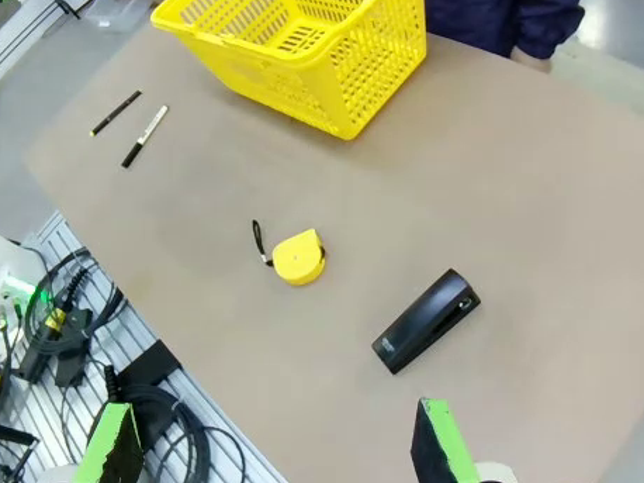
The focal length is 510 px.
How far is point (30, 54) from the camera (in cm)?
367.7
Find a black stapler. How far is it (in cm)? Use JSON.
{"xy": [452, 297], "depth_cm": 46.4}
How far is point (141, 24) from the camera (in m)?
3.012
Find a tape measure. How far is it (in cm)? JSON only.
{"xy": [298, 258], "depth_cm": 59.2}
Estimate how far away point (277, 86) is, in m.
0.642
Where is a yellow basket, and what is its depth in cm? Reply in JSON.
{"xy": [304, 16], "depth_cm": 82.5}
